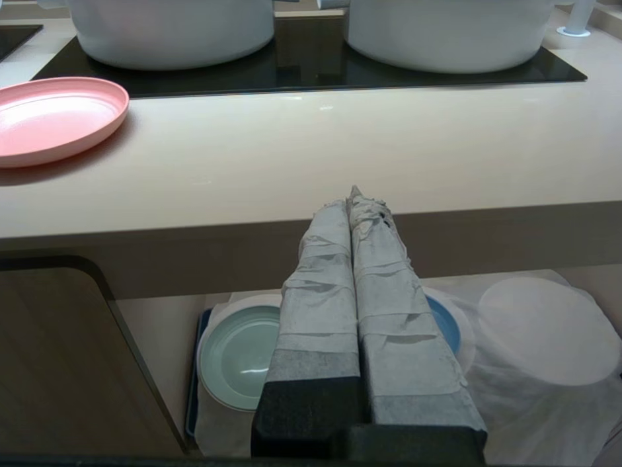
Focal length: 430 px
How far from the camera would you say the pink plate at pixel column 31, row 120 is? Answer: Approximately 0.506 m
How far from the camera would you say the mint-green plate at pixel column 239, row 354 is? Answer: Approximately 0.738 m
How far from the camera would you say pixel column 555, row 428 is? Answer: Approximately 0.740 m
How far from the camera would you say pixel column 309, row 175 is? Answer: Approximately 0.425 m
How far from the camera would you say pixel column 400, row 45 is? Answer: Approximately 0.594 m
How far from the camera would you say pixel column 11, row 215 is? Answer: Approximately 0.379 m
